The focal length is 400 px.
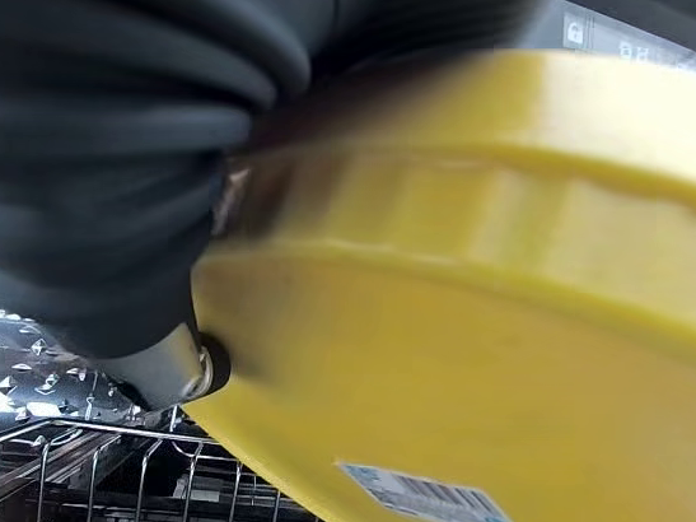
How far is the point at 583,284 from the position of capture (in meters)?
0.06

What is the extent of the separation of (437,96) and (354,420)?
3.21 inches

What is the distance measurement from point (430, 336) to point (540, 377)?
0.02 meters

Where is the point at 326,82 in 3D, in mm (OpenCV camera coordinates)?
(-4, -34, 81)

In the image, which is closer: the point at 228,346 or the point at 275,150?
the point at 275,150

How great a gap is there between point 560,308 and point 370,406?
54 millimetres

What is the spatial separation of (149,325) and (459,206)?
2.21 inches

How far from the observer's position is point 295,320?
0.09m

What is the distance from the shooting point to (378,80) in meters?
0.08

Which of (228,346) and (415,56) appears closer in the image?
(415,56)

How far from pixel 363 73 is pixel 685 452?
91mm

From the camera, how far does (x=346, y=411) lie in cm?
10.7

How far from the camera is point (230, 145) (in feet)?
0.21

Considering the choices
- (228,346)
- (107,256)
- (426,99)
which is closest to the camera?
(107,256)

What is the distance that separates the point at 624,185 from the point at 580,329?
0.02m

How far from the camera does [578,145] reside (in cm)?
6.7

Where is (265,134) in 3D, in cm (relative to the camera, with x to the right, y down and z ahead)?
(-1.6, -2.4, 7.9)

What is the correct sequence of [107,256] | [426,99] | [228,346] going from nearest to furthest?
[107,256] < [426,99] < [228,346]

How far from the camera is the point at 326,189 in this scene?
74 millimetres

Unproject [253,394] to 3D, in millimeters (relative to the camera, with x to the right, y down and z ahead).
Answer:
(-29, 42, 120)

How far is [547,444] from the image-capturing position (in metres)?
0.09

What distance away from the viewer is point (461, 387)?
0.08m
